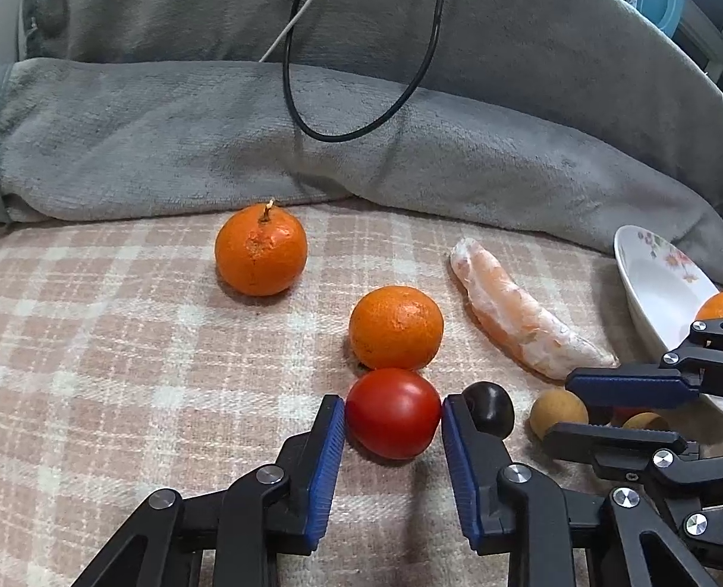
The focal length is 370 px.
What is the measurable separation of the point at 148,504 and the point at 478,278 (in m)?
0.160

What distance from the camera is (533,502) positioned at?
0.061m

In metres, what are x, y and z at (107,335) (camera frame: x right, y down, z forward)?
(-0.107, 0.016, 0.126)

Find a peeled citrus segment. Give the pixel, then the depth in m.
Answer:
(526, 316), 0.151 m

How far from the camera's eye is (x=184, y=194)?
0.573 feet

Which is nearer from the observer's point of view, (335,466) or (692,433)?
(335,466)

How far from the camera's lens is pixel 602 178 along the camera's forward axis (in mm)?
223

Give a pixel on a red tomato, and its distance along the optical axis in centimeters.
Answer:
(393, 414), 10.9 centimeters

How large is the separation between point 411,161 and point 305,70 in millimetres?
84

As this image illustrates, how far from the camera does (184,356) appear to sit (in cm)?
13.0

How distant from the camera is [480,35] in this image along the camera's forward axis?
18.1 cm

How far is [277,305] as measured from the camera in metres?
0.156

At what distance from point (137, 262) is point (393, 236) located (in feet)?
0.447

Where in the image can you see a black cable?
(332, 138)

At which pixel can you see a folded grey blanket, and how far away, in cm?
(282,142), 17.9 cm

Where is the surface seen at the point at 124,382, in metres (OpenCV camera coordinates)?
(-0.092, 0.032, 0.116)

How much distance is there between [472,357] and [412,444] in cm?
6.2

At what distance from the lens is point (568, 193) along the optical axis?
21.7cm

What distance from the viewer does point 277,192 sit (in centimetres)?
19.4

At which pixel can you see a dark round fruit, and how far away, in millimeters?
[489,408], 120 millimeters

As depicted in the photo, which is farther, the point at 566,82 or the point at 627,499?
the point at 566,82

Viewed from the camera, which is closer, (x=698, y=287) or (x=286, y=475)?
(x=286, y=475)
